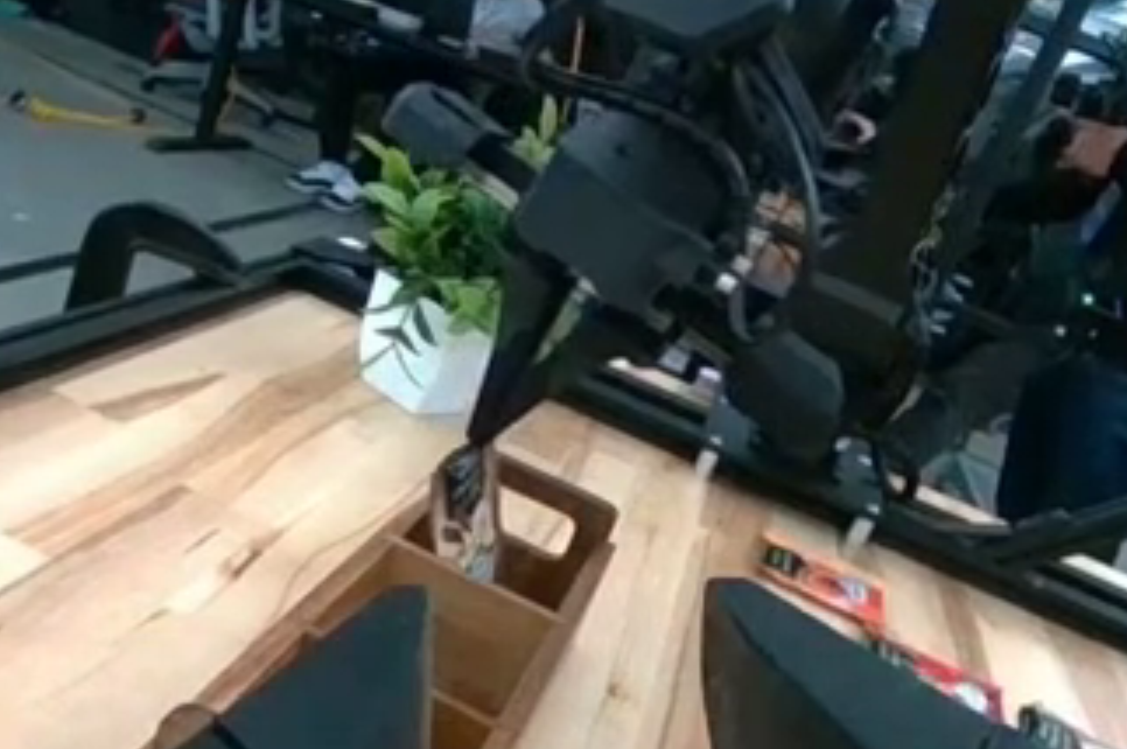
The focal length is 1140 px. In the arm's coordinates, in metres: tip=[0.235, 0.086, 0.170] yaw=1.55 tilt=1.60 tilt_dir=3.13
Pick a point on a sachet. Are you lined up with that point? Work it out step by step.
Sachet: at (467, 516)
Where the gripper would land if lowered straight down: below the picture
Offset right in the picture ≈ 0.022 m
Offset up in the picture ≈ 0.297 m
Picture right, in the arm's axes = (cos(yaw), sin(yaw)) = (cos(1.55), sin(1.55)) = (0.021, 1.000)
Picture up, in the arm's axes = (-sin(yaw), cos(yaw)) = (-1.000, 0.021)
Move = offset right * picture right + offset up * picture up = 0.022 * (0.021, 1.000) + 0.297 * (-1.000, 0.021) = (-0.297, 0.028) m
New position = tip + move = (0.235, 0.086) + (-0.297, 0.028) = (-0.062, 0.114) m
Length of the move = sqrt((-0.297)^2 + 0.028^2) = 0.298 m
Lined up (within 0.02 m)? 0.298 >= 0.02, so no
